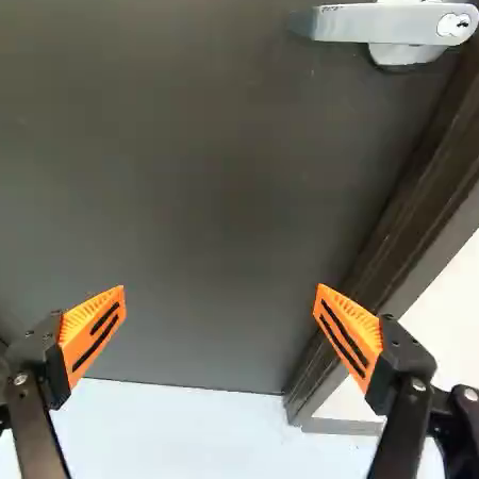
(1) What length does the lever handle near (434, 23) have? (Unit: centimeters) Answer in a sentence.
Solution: That's around 14.8 cm.
